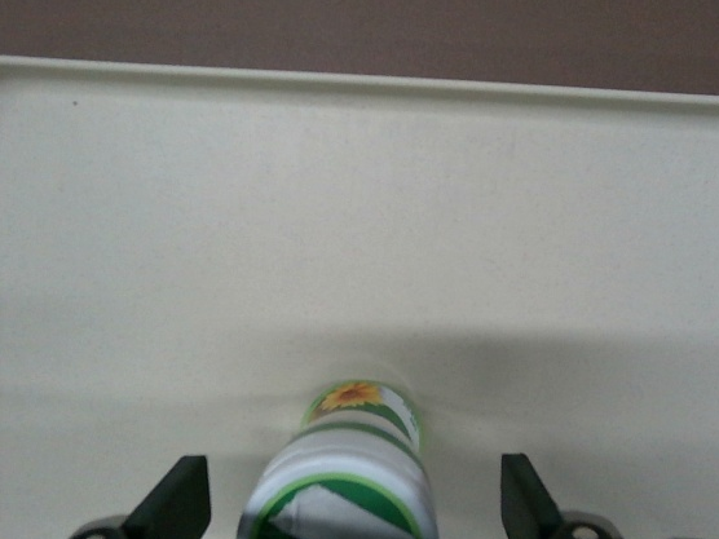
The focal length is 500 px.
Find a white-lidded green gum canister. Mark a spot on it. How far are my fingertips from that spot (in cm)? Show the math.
Where the fingertips would meet: at (357, 459), depth ≈ 15.5 cm
White-lidded green gum canister: at (338, 522), depth ≈ 12.8 cm
Forward = object depth - fingertip depth = 12.8 - 15.5 = -2.7 cm
Right of the fingertips ≈ -0.3 cm
Down from the fingertips ≈ 0.7 cm
Total distance = √(forward² + right² + down²) = √((-2.7)² + (-0.3)² + 0.7²) = 2.8 cm
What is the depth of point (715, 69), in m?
0.201
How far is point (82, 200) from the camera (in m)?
0.208
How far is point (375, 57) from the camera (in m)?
0.203
